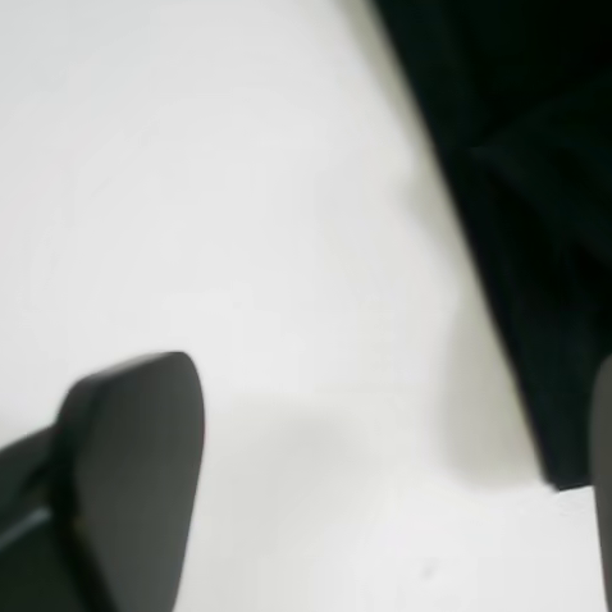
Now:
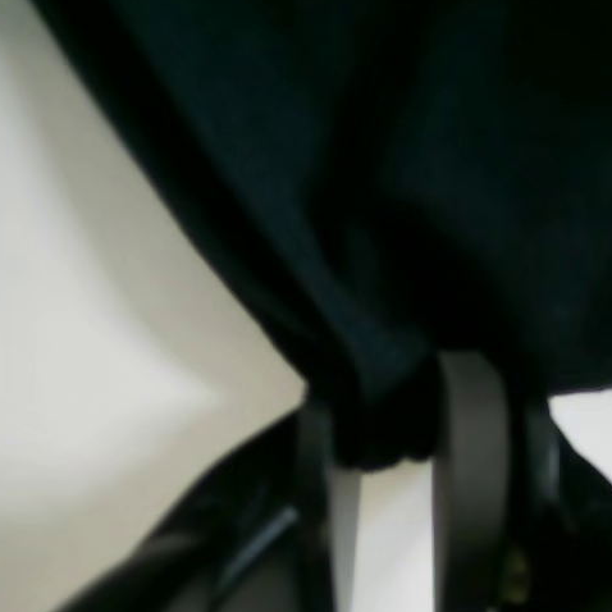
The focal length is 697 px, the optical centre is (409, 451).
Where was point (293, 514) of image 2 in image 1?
on the gripper
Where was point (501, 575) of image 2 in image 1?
on the gripper
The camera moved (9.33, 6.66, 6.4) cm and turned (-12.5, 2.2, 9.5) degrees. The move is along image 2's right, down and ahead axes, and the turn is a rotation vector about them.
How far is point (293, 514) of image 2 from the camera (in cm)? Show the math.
Match in image 1: it moves with the camera, so can't triangulate
Depth: about 8.8 cm
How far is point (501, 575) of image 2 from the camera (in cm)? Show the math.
Match in image 1: it moves with the camera, so can't triangulate
Depth: about 9.4 cm
